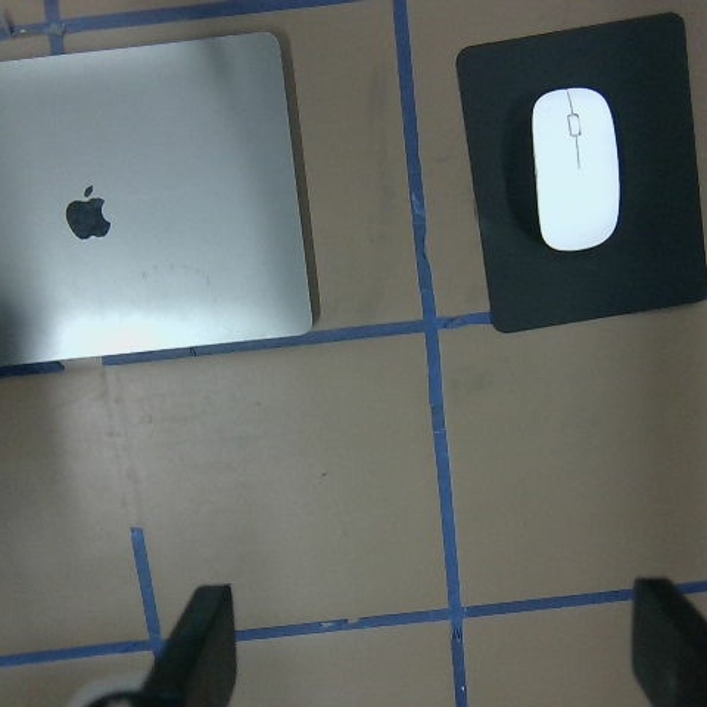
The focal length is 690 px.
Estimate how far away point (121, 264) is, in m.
0.50
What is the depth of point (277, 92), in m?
0.48
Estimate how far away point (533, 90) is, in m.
0.49
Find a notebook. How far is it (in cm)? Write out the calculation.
Pixel: (102, 205)
Endpoints: (77, 54), (110, 354)
Apparent span = √((110 − 77)² + (354 − 54)²) = 302 px
Physical span ≈ 21.4 cm
Distance = focal length × physical span ÷ apparent span = 690 × 21.4 ÷ 302 = 48.9 cm
